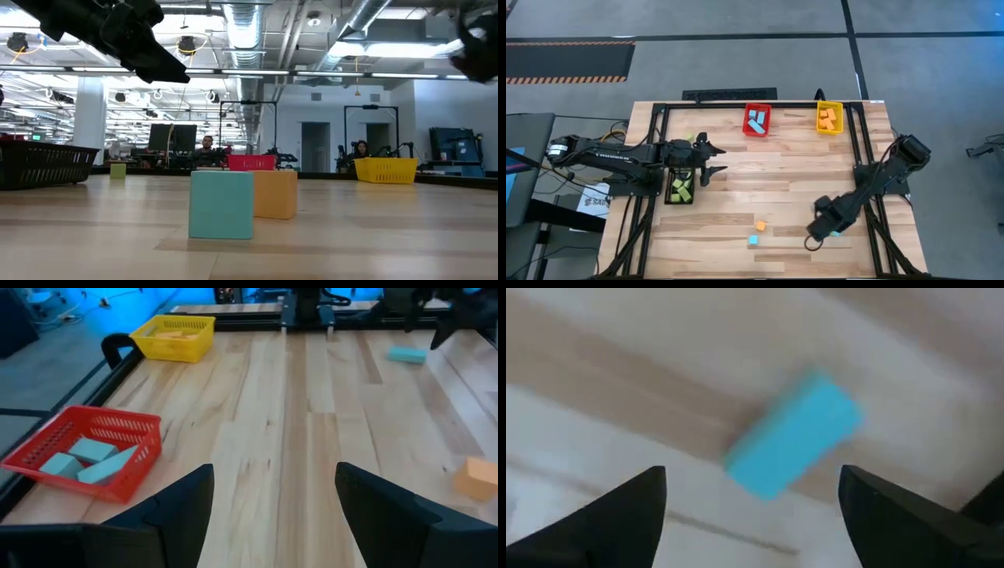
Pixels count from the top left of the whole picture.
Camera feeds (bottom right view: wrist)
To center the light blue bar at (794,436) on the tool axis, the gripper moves 1.8 centimetres right and 0.3 centimetres up.
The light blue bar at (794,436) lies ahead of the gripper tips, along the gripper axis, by 3.1 centimetres.
